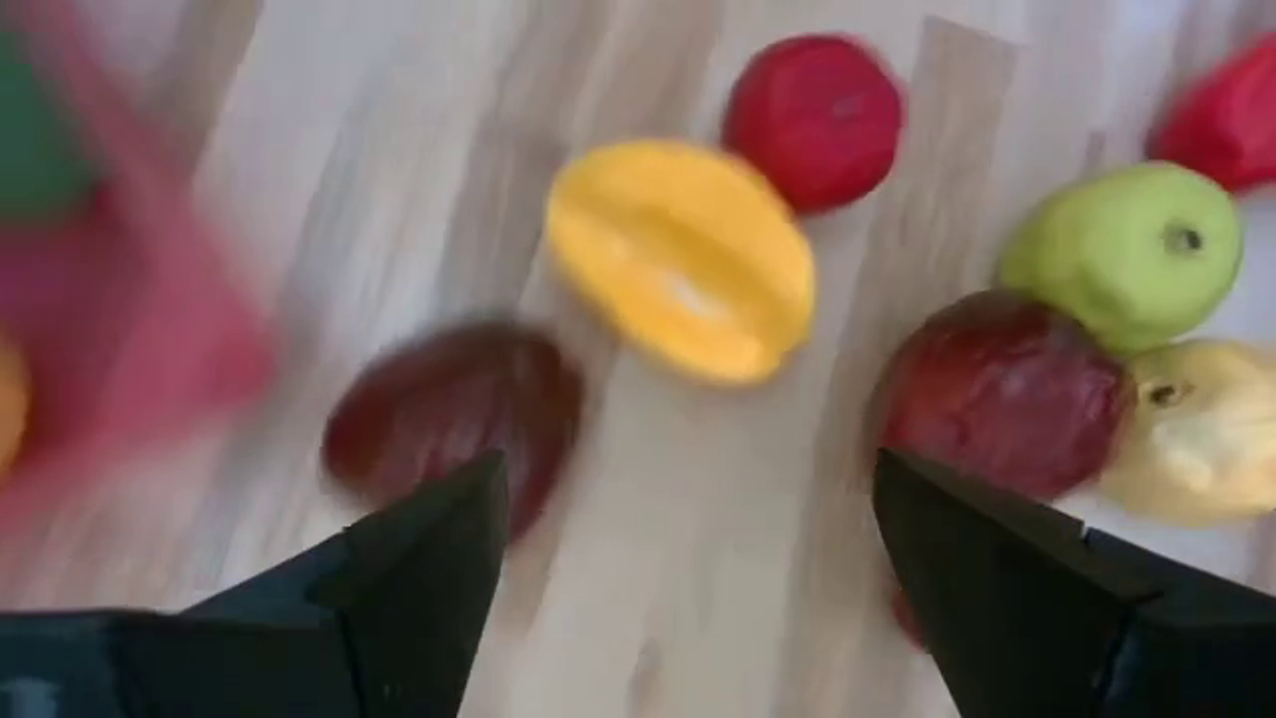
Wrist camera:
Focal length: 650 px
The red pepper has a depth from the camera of 10.4 inches.
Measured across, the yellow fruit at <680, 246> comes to 3.8 inches.
